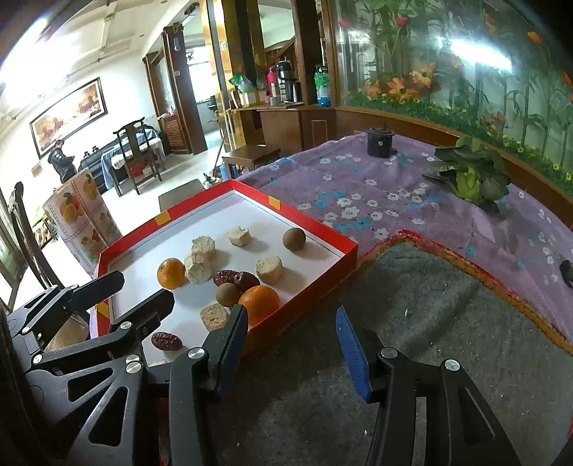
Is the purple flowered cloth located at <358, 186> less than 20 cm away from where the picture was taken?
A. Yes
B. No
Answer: B
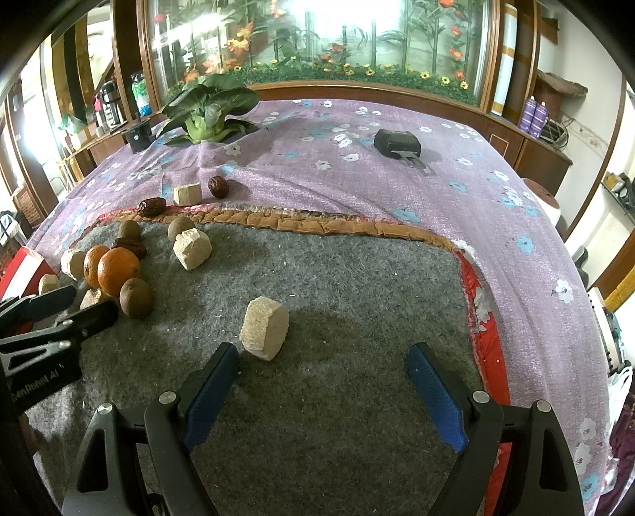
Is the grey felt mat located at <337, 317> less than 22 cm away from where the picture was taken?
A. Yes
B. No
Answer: A
